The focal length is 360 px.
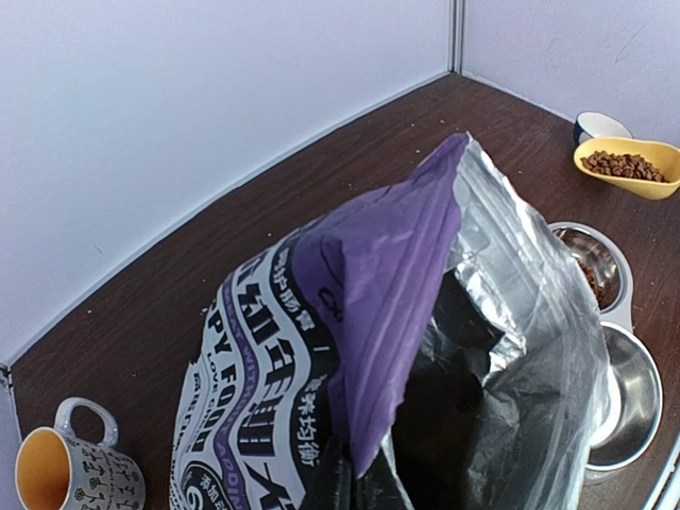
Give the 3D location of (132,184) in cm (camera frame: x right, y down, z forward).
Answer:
(-32.4, -12.2, 46.0)

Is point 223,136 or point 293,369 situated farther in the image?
point 223,136

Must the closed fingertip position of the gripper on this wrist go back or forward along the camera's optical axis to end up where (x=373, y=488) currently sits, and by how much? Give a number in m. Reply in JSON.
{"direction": "back", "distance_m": 0.027}

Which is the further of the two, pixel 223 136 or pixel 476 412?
pixel 223 136

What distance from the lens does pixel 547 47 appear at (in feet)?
1.914

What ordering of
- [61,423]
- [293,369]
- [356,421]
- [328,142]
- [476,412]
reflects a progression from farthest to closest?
[328,142]
[61,423]
[476,412]
[293,369]
[356,421]

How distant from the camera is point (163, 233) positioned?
1.723 feet

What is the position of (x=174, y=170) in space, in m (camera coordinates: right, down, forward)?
(-0.270, -0.148, 0.499)

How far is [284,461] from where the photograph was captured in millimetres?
99

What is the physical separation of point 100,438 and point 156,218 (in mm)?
344

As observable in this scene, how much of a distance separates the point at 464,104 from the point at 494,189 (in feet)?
2.018

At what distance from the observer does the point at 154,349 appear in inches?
15.62

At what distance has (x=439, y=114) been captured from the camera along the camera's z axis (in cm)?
64.0

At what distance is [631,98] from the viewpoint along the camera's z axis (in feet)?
1.650

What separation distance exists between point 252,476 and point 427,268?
91mm

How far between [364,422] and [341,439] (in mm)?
14

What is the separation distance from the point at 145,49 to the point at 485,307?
1.639ft

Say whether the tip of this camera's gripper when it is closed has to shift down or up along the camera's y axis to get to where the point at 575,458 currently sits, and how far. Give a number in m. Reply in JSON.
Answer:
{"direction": "down", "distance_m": 0.025}

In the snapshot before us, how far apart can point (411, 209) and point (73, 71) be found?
1.568ft

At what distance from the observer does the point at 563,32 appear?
20.98 inches

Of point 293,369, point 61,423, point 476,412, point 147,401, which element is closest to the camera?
point 293,369

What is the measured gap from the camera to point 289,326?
12.6cm

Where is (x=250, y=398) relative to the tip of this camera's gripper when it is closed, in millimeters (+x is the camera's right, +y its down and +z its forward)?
(-38, -3, 31)

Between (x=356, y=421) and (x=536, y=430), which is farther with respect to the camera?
(x=536, y=430)

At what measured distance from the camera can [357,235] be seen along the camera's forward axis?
11.0 cm

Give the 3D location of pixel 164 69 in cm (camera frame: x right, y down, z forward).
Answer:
(-25.6, -27.2, 39.9)

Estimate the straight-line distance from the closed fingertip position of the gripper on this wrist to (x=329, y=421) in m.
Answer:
0.011
